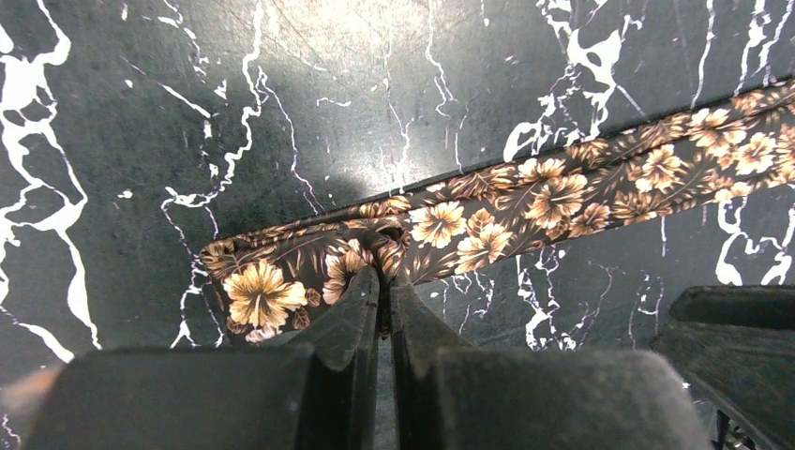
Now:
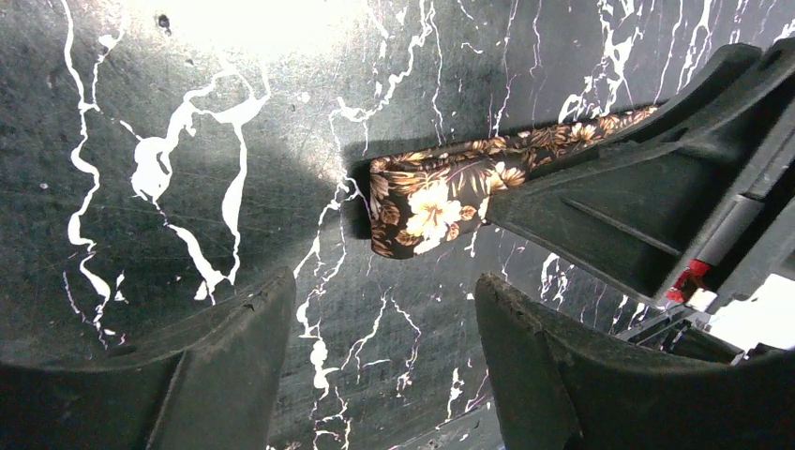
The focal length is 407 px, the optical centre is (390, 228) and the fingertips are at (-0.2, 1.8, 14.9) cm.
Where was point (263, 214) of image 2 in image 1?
[115, 305]
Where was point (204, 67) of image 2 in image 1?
[10, 184]
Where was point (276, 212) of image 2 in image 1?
[128, 302]
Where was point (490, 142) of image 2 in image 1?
[384, 204]
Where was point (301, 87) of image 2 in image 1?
[120, 185]
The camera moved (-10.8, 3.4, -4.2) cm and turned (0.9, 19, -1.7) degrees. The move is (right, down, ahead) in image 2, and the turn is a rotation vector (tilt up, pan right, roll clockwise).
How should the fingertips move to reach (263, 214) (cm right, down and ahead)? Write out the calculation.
In image 1: (115, 305)
Lens distortion: small
Corrected for the turn = (115, 305) rotated by (-0.9, -19, 1.7) degrees = (-157, 328)
Shift in x = -157 − 263 = -420 px
Pixels from centre = -157 − 390 = -547 px
Depth = (focal length × move right − pixels from centre × move ahead) / shift = (407 × (-10.8) − (-547) × (-4.2)) / (-420) = (-4395.6 − 2297.4) / (-420) = -6693 / (-420) = 15.9 cm
Right of the camera = (x − centre x) × depth / focal length = (263 − 390) × 15.9 / 407 = -5.0 cm
Down from the camera = (y − centre y) × depth / focal length = (214 − 228) × 15.9 / 407 = -0.5 cm
From the fingertips = (right, down, depth) − fingertips = (-5.0, -0.5, 15.9) − (-0.2, 1.8, 14.9) = (-4.8, -2.3, 1.0) cm
Between the fingers? no
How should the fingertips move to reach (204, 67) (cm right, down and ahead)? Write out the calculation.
In image 1: (10, 184)
Lens distortion: small
Corrected for the turn = (10, 184) rotated by (-0.9, -19, 1.7) degrees = (-372, 148)
Shift in x = -372 − 204 = -576 px
Pixels from centre = -372 − 390 = -762 px
Depth = (focal length × move right − pixels from centre × move ahead) / shift = (407 × (-10.8) − (-762) × (-4.2)) / (-576) = (-4395.6 − 3200.4) / (-576) = -7596 / (-576) = 13.2 cm
Right of the camera = (x − centre x) × depth / focal length = (204 − 390) × 13.2 / 407 = -6.0 cm
Down from the camera = (y − centre y) × depth / focal length = (67 − 228) × 13.2 / 407 = -5.2 cm
From the fingertips = (right, down, depth) − fingertips = (-6.0, -5.2, 13.2) − (-0.2, 1.8, 14.9) = (-5.8, -7.0, -1.7) cm
Between the fingers? no
